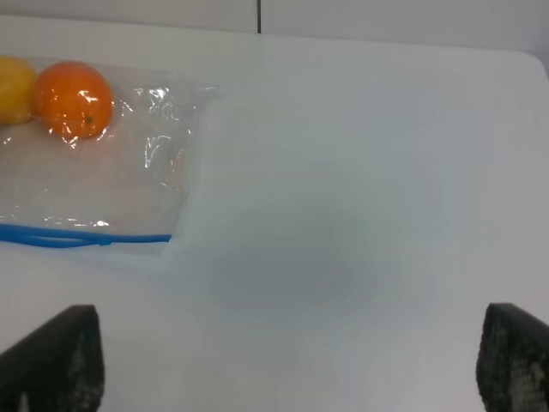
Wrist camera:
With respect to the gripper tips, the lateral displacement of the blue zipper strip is 0.22 m to the left.
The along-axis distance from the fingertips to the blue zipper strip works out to 0.33 m.
